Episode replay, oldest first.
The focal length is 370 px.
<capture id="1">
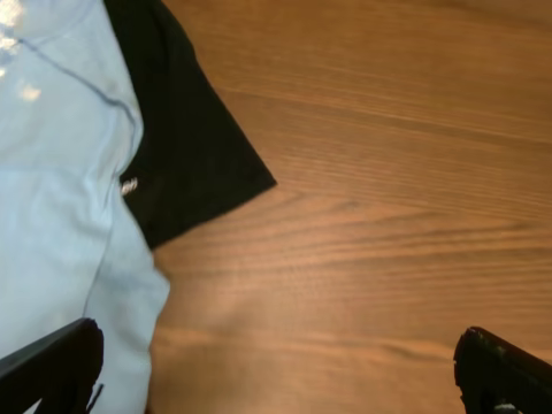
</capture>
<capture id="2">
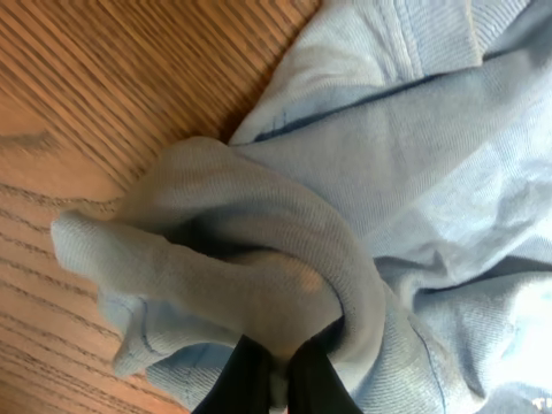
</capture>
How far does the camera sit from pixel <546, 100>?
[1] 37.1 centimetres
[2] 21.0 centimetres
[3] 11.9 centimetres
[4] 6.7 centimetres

3

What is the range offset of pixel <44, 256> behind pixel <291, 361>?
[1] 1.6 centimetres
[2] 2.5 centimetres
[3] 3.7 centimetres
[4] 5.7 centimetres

4

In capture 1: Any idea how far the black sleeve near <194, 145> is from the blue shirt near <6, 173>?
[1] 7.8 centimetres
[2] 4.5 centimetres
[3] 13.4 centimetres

3

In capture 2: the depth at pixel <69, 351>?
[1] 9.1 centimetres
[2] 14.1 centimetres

2

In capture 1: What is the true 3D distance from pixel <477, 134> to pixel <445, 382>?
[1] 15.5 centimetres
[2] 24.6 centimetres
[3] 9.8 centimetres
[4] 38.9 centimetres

2

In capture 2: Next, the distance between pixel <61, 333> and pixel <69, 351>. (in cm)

0.8 centimetres

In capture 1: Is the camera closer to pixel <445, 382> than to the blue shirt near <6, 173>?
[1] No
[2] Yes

1

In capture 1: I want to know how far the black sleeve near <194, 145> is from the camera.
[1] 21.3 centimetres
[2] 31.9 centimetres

2

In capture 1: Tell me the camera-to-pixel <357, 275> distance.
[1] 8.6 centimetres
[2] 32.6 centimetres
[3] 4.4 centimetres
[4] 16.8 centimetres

2

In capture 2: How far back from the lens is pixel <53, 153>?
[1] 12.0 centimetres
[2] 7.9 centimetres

1

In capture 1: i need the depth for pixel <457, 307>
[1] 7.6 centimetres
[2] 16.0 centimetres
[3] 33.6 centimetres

3

